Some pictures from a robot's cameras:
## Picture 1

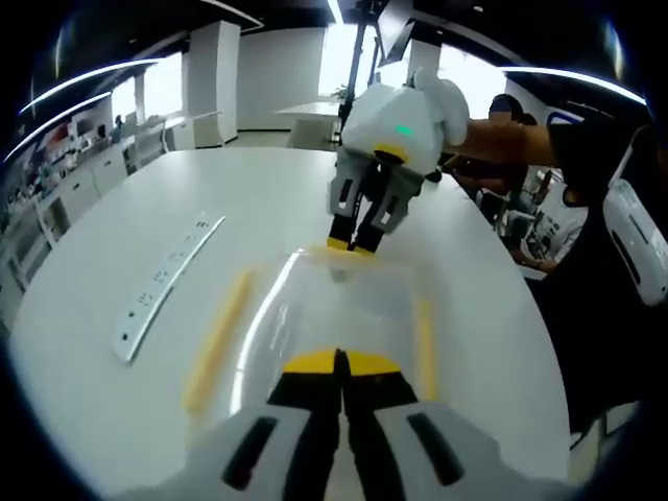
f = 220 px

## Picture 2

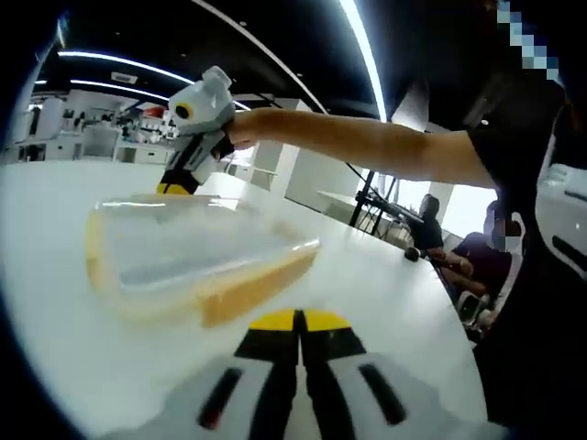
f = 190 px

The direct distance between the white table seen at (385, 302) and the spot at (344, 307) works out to 3 inches.
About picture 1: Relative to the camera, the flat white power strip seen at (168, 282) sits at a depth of 9 inches.
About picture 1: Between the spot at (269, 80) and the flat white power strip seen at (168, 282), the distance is 194 inches.
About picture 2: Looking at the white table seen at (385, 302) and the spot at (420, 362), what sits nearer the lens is the spot at (420, 362).
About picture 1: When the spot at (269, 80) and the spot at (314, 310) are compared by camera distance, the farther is the spot at (269, 80).
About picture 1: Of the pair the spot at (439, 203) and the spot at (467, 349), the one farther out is the spot at (439, 203).
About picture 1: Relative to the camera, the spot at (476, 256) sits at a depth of 14 inches.
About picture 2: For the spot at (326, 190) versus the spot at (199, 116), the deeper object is the spot at (326, 190).
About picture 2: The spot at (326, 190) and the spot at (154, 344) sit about 197 inches from each other.
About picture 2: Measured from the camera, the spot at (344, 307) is 9 inches away.
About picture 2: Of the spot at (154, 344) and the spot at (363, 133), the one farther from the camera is the spot at (363, 133).
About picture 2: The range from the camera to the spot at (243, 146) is 11 inches.
